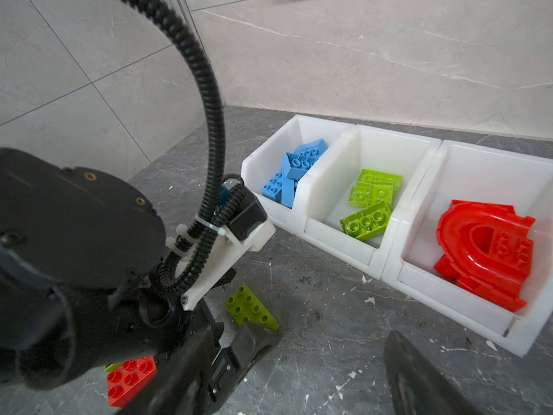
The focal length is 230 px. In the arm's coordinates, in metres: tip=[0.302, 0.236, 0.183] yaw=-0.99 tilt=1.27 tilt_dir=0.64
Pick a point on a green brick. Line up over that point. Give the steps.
Green brick: pixel (245, 307)
Where the gripper would land: (331, 406)
Gap right in the image: about -0.088 m
Gap up in the image: about 0.084 m
Image right, in the arm's axes = (cos(yaw), sin(yaw)) = (cos(-0.99), sin(-0.99)) = (0.549, -0.836)
Image up, in the arm's axes = (-sin(yaw), cos(yaw)) = (0.836, 0.549)
Move = gap right * image right + gap up * image up = -0.088 * (0.549, -0.836) + 0.084 * (0.836, 0.549) = (0.022, 0.120) m
Target = tip + move = (0.302, 0.236) + (0.022, 0.120) = (0.324, 0.356) m
Distance to move = sqrt(0.022^2 + 0.120^2) = 0.122 m
Lined up before moving (within 0.02 m)? 0.122 >= 0.02, so no
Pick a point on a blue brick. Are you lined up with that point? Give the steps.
Blue brick: pixel (271, 191)
Where the gripper would land: (331, 406)
Gap right in the image: about -0.070 m
Gap up in the image: about 0.263 m
Image right, in the arm's axes = (cos(yaw), sin(yaw)) = (cos(-0.99), sin(-0.99)) = (0.549, -0.836)
Image up, in the arm's axes = (-sin(yaw), cos(yaw)) = (0.836, 0.549)
Move = gap right * image right + gap up * image up = -0.070 * (0.549, -0.836) + 0.263 * (0.836, 0.549) = (0.181, 0.203) m
Target = tip + move = (0.302, 0.236) + (0.181, 0.203) = (0.483, 0.439) m
Distance to move = sqrt(0.181^2 + 0.203^2) = 0.272 m
Lined up (within 0.02 m)? 0.272 >= 0.02, so no
